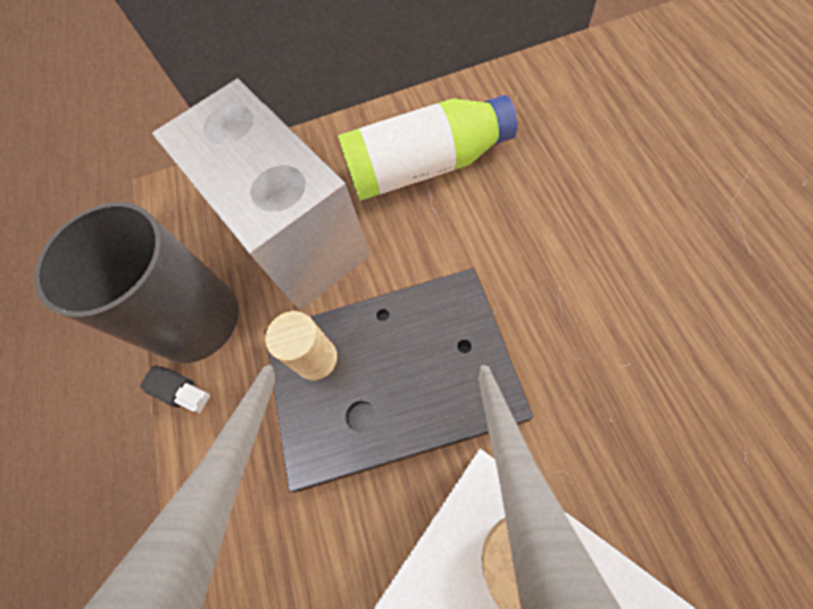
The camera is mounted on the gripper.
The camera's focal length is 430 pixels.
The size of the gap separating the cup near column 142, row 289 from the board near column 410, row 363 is 2.8 cm.
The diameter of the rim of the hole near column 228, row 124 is 3.0 cm.
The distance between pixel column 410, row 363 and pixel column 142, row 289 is 14.0 cm.
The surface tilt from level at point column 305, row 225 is 90°.
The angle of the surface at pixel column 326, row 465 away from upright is 90°.
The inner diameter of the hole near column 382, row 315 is 0.8 cm.
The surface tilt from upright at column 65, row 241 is 2°.
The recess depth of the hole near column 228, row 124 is 1.2 cm.
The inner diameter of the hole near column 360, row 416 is 1.7 cm.
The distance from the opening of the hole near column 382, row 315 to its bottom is 0.8 cm.
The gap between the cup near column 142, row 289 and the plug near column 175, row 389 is 0.5 cm.
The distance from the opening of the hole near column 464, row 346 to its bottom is 1.3 cm.
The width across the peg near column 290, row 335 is 2.5 cm.
